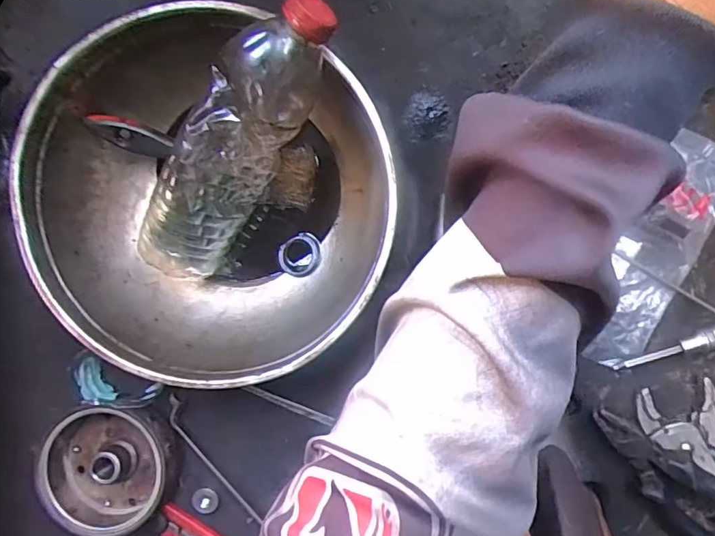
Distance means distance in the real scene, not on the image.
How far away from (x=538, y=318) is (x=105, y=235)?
1.194ft

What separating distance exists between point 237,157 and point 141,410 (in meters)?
0.227

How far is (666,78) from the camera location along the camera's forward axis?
0.474 ft

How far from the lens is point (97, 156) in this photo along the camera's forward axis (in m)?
0.417

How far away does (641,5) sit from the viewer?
0.141m

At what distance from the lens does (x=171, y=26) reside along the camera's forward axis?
1.222 ft

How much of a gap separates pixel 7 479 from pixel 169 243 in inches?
10.39

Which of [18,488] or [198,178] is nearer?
[198,178]

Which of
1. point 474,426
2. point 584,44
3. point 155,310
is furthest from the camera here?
point 155,310

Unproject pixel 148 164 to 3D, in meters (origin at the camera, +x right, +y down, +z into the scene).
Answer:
(-0.171, -0.085, 0.446)

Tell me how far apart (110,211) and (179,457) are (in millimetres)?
216

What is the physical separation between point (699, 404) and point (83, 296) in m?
0.504

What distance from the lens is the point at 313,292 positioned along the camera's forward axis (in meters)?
0.437

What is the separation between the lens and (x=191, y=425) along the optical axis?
0.478m

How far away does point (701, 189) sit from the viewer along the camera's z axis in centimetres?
41.8

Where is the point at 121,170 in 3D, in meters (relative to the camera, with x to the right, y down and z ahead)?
(-0.186, -0.078, 0.433)

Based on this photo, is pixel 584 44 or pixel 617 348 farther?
pixel 617 348

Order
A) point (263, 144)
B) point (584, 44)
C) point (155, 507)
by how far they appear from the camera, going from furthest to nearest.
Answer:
point (155, 507), point (263, 144), point (584, 44)

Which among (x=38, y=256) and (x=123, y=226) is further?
(x=123, y=226)

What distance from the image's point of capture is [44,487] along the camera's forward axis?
44.7cm

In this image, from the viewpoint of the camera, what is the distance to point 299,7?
0.308 metres

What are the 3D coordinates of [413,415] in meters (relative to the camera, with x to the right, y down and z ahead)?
(0.019, 0.050, 0.184)

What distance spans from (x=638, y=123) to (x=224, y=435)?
1.425ft
